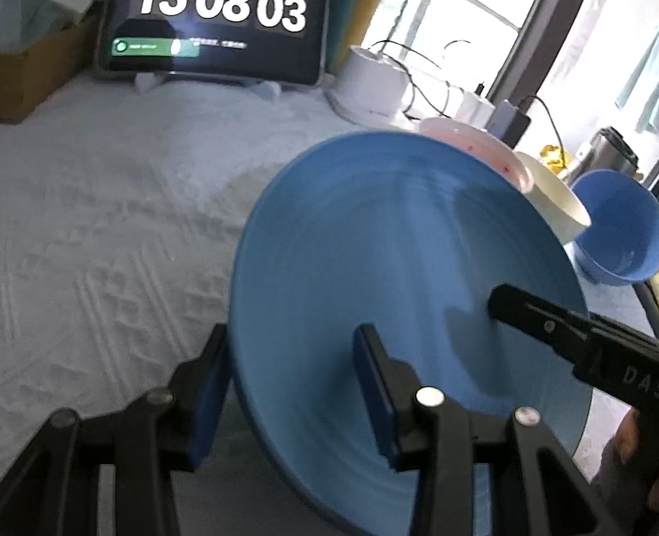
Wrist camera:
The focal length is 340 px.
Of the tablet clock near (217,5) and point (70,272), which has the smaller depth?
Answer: Point (70,272), it seems.
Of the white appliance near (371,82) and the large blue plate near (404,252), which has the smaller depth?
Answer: The large blue plate, it seems.
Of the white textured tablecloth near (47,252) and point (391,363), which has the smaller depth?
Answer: Point (391,363), it seems.
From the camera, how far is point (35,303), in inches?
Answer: That's 4.4 in.
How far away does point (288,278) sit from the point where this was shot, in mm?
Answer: It's 126 mm away.
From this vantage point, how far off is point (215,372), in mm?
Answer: Roughly 89 mm.
